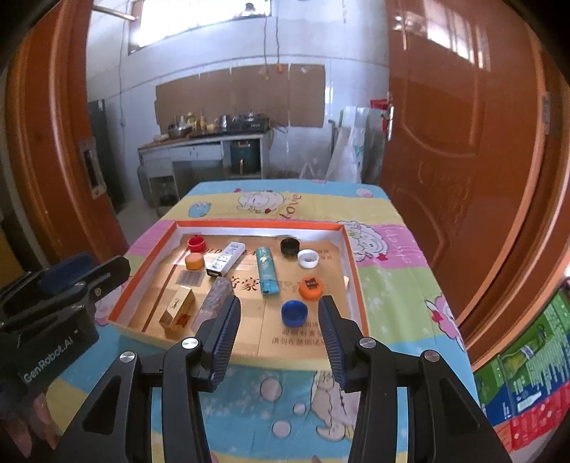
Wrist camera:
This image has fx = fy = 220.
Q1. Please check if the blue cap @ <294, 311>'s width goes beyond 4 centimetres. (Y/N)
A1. N

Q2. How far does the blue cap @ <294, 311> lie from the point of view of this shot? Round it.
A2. 24 centimetres

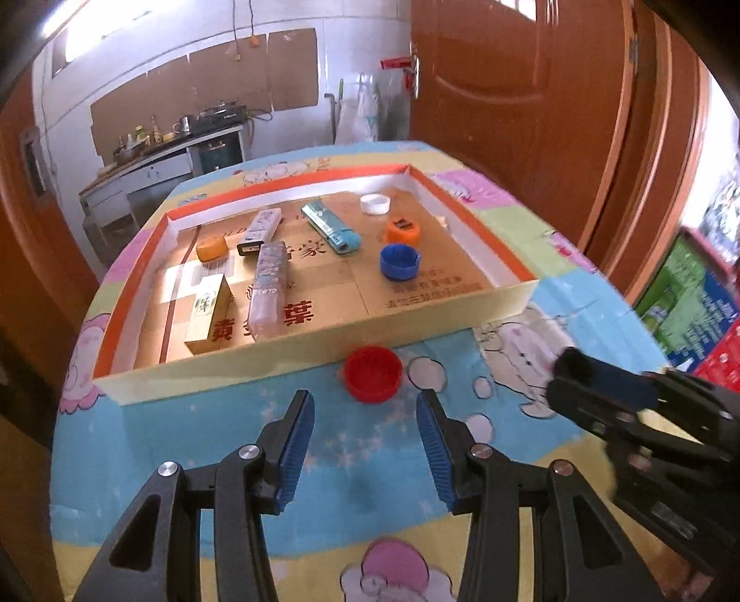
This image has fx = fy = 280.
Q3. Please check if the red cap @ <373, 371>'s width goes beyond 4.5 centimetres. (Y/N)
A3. N

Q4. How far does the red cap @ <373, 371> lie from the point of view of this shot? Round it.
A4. 15 centimetres

